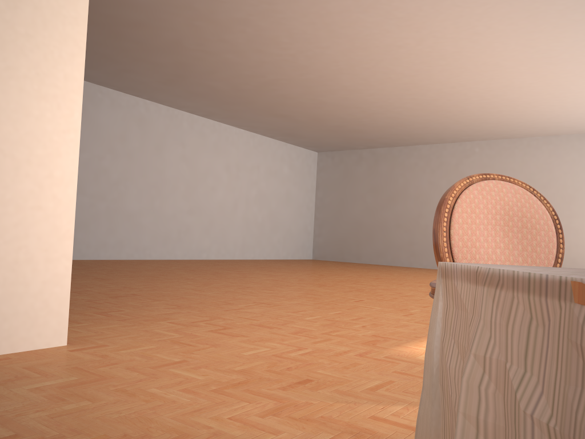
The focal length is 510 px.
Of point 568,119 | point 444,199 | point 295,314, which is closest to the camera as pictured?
point 444,199

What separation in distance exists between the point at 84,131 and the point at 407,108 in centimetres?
752

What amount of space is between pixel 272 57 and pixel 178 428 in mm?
8331

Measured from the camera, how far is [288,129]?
50.0ft

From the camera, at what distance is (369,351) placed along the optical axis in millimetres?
3299

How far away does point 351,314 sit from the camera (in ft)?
16.4

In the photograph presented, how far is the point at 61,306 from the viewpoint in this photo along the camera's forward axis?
3.01 metres

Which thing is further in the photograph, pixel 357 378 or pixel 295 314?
pixel 295 314

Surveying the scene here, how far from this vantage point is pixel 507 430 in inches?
26.1

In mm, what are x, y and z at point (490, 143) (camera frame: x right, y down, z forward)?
(5961, -2465, 15254)

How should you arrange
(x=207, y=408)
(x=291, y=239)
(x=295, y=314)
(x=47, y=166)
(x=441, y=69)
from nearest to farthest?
(x=207, y=408) → (x=47, y=166) → (x=295, y=314) → (x=441, y=69) → (x=291, y=239)

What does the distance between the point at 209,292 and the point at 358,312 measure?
1994 mm

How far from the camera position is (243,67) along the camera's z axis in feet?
32.4

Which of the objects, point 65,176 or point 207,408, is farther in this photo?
point 65,176

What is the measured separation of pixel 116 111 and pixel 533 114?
9.95 meters

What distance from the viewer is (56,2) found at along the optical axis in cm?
293

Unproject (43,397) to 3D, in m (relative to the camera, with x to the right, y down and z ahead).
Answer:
(-1.03, 0.71, 2.09)

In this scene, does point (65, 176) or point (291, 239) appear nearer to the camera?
point (65, 176)

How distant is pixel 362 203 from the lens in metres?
17.7

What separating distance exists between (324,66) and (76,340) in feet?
25.1

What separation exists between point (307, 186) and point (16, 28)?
15.8 m

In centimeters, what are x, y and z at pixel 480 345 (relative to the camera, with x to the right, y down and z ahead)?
(27, 17, 72)

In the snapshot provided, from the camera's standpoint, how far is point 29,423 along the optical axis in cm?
181
